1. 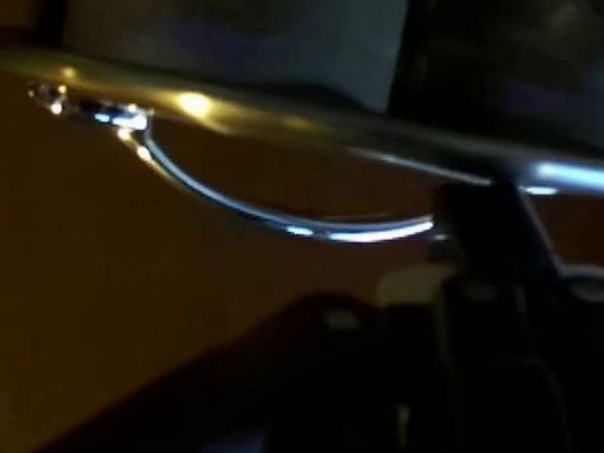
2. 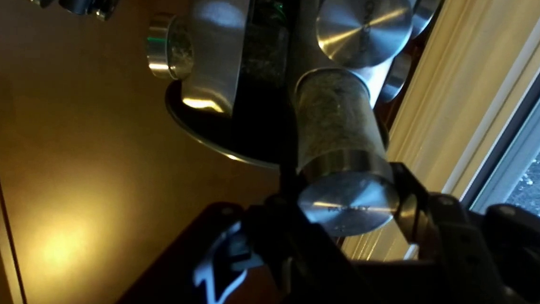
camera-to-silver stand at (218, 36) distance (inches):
7.9
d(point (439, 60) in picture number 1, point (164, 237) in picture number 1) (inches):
10.6
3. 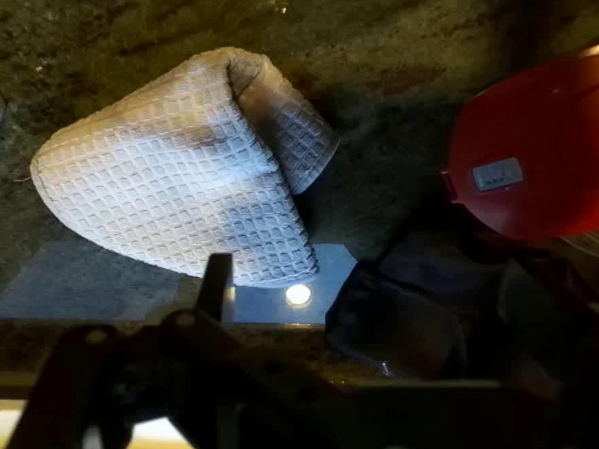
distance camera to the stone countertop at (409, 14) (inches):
16.5
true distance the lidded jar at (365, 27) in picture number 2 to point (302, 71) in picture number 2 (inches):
1.7
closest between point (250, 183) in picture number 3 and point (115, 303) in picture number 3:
point (250, 183) in picture number 3
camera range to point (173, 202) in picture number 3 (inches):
17.8
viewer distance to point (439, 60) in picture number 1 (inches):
6.8
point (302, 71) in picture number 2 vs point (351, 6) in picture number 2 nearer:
point (351, 6) in picture number 2
